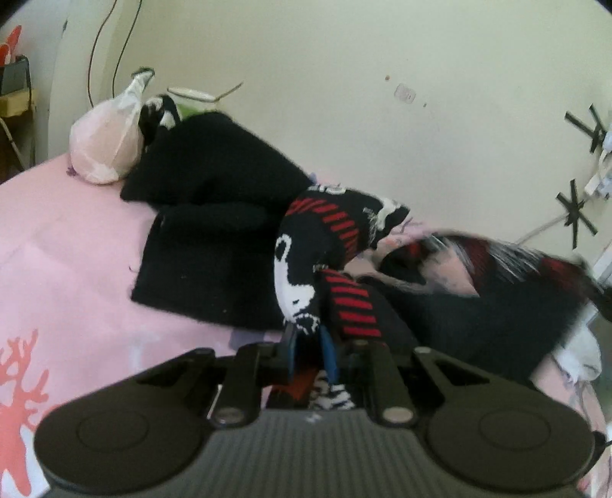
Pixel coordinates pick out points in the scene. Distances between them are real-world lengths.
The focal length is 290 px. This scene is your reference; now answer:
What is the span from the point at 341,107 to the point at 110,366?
47.6 cm

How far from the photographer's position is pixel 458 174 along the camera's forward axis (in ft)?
1.565

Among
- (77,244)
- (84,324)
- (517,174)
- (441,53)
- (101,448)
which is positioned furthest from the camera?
(517,174)

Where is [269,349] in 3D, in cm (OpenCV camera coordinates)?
(-1.6, 3.1, 10.0)

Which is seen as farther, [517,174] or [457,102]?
[517,174]

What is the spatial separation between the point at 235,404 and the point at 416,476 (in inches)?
1.78

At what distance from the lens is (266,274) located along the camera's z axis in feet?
0.761

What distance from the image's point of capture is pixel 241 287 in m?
0.220

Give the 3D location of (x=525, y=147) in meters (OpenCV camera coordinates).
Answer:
(0.425, -0.231, 0.413)

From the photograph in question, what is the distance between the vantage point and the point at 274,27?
0.346 m

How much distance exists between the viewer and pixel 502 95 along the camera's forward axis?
36.4 cm

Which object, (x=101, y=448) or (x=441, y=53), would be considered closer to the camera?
(x=101, y=448)

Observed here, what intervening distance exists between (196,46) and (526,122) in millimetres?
631

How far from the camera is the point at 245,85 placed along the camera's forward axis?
1.367ft

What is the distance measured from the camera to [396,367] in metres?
0.081

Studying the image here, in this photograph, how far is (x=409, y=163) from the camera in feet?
1.576

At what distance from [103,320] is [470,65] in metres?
0.598

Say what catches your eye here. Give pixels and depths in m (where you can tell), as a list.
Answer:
- plain black garment (214,238)
- pale plastic bag (103,142)
- pink bed sheet (69,268): 0.172 m
